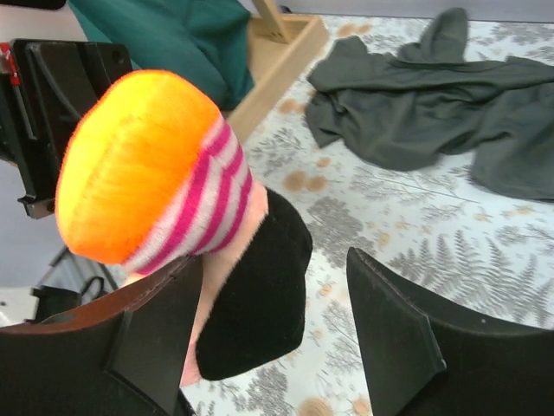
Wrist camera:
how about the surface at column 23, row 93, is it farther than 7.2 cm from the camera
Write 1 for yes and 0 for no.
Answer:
1
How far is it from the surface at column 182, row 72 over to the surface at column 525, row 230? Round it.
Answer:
approx. 51 cm
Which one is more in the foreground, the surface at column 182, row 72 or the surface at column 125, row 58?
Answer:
the surface at column 125, row 58
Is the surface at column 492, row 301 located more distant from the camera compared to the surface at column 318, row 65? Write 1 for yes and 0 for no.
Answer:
0
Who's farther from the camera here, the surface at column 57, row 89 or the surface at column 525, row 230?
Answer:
the surface at column 525, row 230
